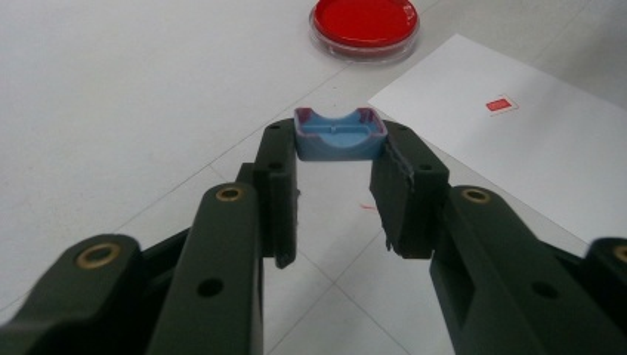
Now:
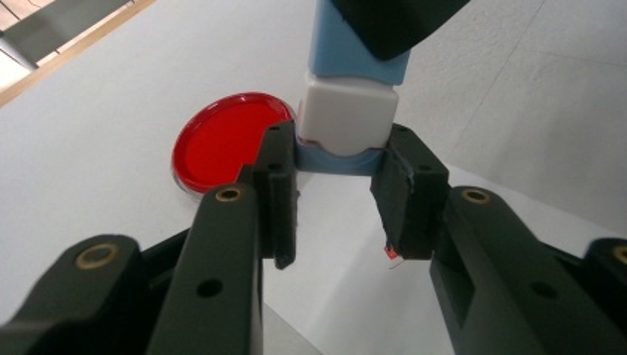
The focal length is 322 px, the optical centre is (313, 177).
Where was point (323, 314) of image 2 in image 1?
[442, 132]
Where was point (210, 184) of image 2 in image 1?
[350, 37]
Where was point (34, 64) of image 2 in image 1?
out of view
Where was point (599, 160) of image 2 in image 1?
out of view
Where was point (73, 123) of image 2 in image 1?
out of view
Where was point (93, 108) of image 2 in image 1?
out of view
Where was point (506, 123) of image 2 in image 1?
[573, 51]
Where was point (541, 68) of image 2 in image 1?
[601, 25]
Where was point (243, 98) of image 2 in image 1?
out of view
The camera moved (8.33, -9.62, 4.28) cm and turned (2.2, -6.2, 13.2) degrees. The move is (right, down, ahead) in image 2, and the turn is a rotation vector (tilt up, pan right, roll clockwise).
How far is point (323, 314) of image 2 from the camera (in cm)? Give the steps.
In image 1: (442, 132)
Lens distortion: small
Corrected for the turn = (442, 132) rotated by (-2.2, 6.2, -13.2) degrees = (470, 109)
Parallax in y = 109 - 314 = -205 px
Pixels from centre = 109 - 177 = -68 px
Depth = (focal length × move down - pixels from centre × move ahead) / parallax = (322 × (-9.62) - (-68) × 4.28) / (-205) = (-3097.64 - (-291.04)) / (-205) = -2806.6 / (-205) = 13.7 cm
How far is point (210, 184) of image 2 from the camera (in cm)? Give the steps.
In image 1: (350, 37)
Lens distortion: small
Corrected for the turn = (350, 37) rotated by (-2.2, 6.2, -13.2) degrees = (353, 41)
Parallax in x = 353 - 210 = 143 px
Pixels from centre = 353 - 313 = 40 px
Depth = (focal length × move right - pixels from centre × move ahead) / parallax = (322 × 8.33 - 40 × 4.28) / 143 = (2682.26 - 171.2) / 143 = 2511.06 / 143 = 17.6 cm
